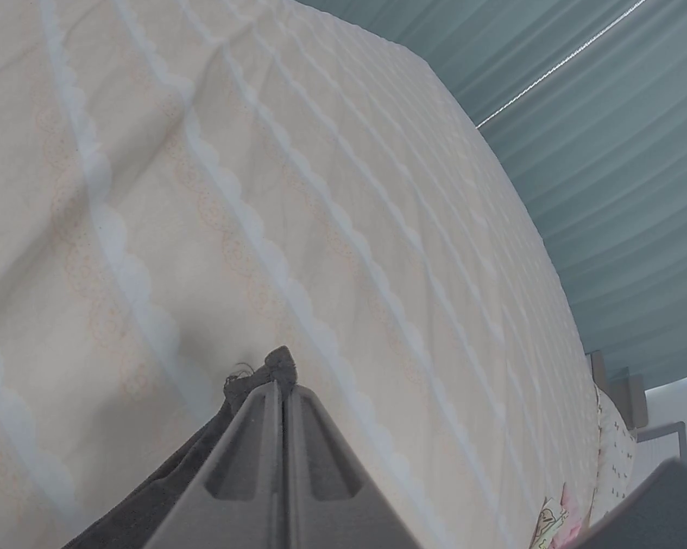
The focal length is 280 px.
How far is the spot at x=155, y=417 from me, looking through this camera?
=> 10 cm.
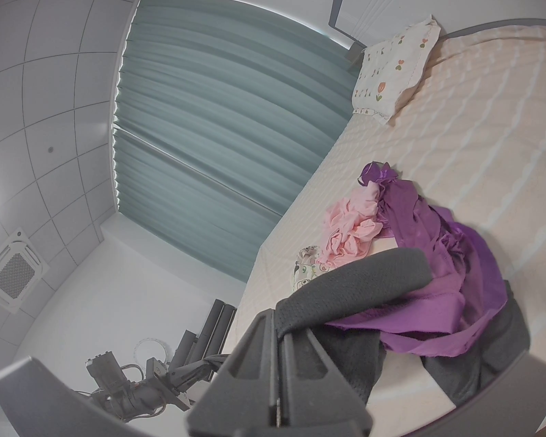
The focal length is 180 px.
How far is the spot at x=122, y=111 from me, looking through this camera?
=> 158 cm.
